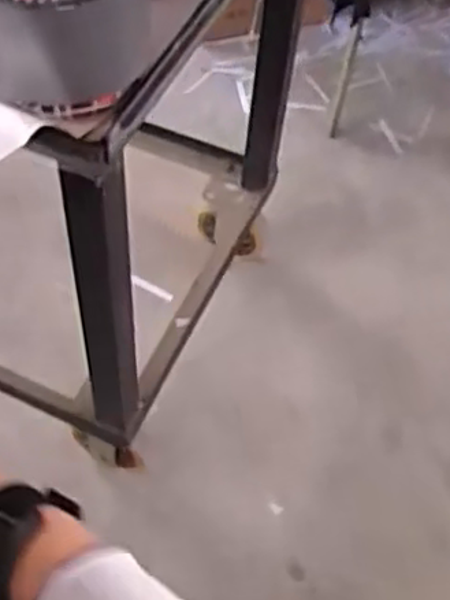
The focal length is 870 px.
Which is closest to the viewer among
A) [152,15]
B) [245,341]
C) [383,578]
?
[152,15]

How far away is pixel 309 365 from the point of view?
1646 mm

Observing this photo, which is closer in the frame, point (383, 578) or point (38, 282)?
point (383, 578)

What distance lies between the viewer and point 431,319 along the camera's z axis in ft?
5.655

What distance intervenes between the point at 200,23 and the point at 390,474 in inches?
35.74

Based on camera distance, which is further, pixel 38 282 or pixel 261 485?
pixel 38 282

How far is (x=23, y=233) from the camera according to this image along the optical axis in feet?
5.978

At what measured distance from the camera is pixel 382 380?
1612mm

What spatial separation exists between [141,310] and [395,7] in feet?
3.620

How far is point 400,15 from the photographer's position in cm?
234.3

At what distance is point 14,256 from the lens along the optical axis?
1844 millimetres

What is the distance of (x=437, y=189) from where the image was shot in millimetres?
2001

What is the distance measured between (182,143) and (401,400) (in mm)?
635

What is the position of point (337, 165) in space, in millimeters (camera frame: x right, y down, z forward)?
(250, -305, 1982)

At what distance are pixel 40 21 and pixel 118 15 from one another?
0.085 meters

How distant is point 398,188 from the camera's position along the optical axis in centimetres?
198.0

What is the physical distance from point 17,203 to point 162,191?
1.079 ft

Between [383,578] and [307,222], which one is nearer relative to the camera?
[383,578]

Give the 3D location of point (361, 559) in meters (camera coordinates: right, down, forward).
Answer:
(0.222, 0.425, 1.465)

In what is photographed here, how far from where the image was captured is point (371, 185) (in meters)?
1.965

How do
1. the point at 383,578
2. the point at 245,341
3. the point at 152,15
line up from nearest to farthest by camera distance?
the point at 152,15, the point at 383,578, the point at 245,341

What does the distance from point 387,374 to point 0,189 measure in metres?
0.875

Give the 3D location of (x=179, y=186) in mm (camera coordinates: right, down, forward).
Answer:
(-90, -221, 1692)
